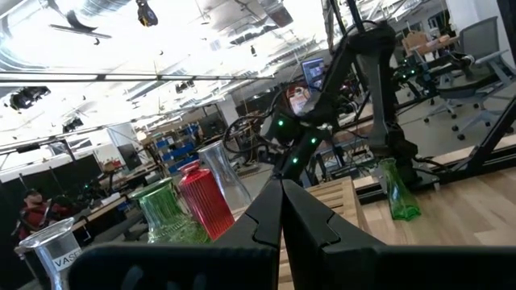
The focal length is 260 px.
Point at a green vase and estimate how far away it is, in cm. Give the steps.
Pixel: (405, 210)
Edge pixels: (392, 159), (407, 220)
Size in pixels = √((407 − 392)² + (220 − 159)²) = 63 px
Real size ≈ 13.3 cm
Distance from the camera = focal length × real size / size in pixels = 260 × 13.3 / 63 = 54.9 cm
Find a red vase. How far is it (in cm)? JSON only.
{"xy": [201, 193], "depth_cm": 36.5}
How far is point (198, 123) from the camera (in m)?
5.632
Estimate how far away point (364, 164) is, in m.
2.676
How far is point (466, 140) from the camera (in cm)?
269.4
